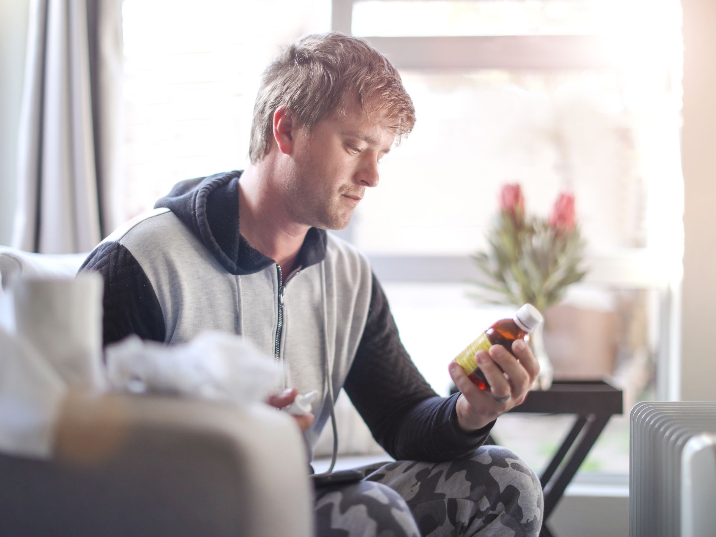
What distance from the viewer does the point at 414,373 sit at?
1280 mm

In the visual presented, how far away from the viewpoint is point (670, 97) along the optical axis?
1.97 metres

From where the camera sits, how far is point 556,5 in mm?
2037

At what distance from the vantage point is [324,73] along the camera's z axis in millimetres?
1188

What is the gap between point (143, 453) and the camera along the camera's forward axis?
530 millimetres

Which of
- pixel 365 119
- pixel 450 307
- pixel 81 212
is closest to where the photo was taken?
pixel 365 119

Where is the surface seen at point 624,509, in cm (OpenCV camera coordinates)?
(84, 76, 196)

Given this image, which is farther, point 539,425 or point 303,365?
point 539,425

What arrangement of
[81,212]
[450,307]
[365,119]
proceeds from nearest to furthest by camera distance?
1. [365,119]
2. [81,212]
3. [450,307]

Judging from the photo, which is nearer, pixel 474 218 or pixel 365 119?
pixel 365 119

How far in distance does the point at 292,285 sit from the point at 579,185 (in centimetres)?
122

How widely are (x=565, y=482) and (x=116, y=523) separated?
4.42 ft

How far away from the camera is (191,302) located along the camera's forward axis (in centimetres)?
108

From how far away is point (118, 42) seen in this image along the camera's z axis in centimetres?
183

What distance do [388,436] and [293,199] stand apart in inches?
19.7

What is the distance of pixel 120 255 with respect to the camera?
1046 millimetres

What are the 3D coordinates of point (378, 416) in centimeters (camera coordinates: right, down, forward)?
(4, 30, 125)

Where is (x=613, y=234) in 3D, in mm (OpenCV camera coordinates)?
(848, -112, 2057)

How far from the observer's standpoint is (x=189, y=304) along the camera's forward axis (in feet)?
3.54

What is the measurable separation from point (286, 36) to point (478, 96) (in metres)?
0.66

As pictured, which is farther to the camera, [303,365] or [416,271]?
[416,271]

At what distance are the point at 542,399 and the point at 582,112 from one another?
0.99 m

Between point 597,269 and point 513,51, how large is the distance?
766 millimetres
